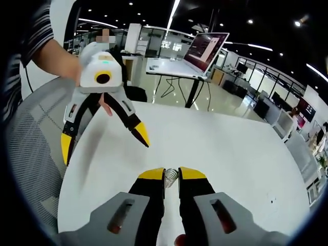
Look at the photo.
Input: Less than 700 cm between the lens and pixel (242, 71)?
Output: yes
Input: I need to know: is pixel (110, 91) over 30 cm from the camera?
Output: no
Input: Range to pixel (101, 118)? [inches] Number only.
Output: 12.3
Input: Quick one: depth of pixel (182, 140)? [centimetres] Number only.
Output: 32.1
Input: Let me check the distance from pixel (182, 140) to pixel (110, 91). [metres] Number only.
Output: 0.237
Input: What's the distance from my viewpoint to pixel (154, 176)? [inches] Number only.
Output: 3.5
